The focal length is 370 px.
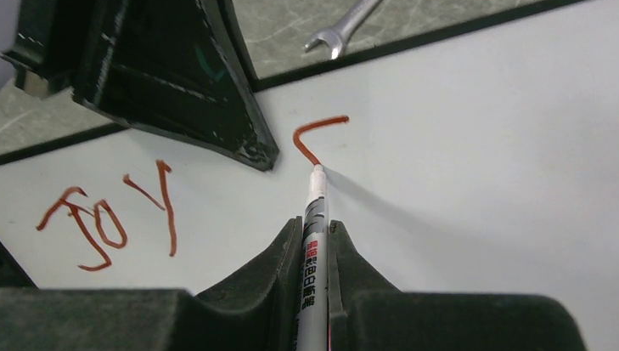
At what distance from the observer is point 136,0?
0.454 feet

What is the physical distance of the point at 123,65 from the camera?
149 mm

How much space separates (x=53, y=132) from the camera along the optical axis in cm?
47.7

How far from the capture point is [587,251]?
19.6 cm

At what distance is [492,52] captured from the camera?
157mm

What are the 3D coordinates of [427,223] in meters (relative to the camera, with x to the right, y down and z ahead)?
(0.064, 0.026, 0.196)

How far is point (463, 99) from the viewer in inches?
6.55

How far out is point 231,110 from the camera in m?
0.17

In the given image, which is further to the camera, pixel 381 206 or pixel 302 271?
pixel 381 206

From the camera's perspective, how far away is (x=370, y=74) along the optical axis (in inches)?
6.51

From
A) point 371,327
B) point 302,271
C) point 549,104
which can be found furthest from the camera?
point 549,104

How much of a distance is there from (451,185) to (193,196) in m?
0.14

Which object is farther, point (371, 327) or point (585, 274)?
point (585, 274)

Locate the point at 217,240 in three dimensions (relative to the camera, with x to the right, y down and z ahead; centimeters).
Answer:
(-5.1, 3.6, 20.8)

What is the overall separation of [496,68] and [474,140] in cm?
3.4

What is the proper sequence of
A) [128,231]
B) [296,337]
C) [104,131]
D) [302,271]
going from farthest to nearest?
[128,231] > [104,131] > [302,271] > [296,337]

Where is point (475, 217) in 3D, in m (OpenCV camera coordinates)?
(0.090, 0.022, 0.192)

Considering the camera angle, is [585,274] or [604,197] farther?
[585,274]

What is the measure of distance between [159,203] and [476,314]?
0.634 ft

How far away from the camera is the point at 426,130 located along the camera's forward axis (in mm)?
174

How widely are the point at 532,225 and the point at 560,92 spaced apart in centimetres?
7.2

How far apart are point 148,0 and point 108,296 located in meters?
0.14
